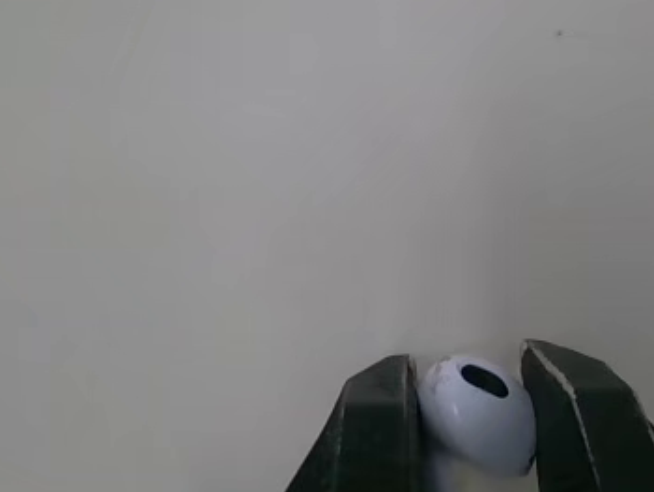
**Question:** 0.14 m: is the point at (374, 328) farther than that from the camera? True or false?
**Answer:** False

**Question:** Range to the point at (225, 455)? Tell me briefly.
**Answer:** I'd say 0.110 m.

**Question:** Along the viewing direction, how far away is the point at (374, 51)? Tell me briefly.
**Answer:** The point at (374, 51) sits about 0.106 m away.

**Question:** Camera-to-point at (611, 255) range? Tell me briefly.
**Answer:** Roughly 0.101 m from the viewpoint.

